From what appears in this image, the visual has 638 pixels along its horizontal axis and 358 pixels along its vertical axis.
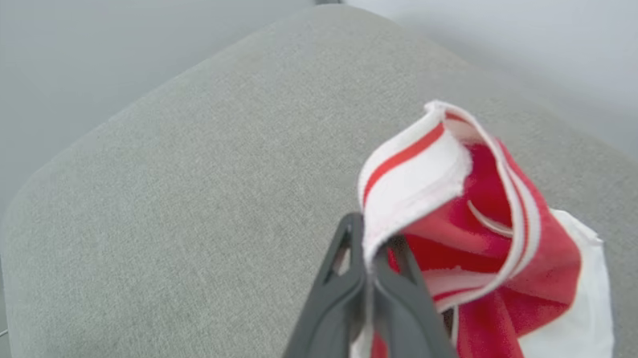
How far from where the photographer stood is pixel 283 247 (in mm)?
311

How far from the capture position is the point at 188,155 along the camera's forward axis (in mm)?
418

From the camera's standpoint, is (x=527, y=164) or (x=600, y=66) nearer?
(x=527, y=164)

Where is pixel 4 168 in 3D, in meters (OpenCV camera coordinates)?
(-0.554, -0.017, 0.741)

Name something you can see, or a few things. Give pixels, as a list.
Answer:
- white-and-red band (415, 174)

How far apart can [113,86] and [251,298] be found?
2.060 ft

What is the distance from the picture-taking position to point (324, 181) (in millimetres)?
342

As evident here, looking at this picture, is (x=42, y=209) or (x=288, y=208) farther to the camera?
(x=42, y=209)

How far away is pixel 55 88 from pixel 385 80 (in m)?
0.600

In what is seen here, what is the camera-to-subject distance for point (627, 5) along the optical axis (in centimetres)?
35.4

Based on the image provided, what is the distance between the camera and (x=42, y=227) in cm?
43.8

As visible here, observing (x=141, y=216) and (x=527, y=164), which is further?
(x=141, y=216)

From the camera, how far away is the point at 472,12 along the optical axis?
55.0cm

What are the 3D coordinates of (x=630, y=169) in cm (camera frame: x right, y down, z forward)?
(24.8, -0.8, 28.5)

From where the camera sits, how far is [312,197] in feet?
1.099

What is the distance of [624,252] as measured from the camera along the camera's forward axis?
24.1cm

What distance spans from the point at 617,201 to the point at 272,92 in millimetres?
344

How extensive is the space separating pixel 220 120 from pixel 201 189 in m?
0.095
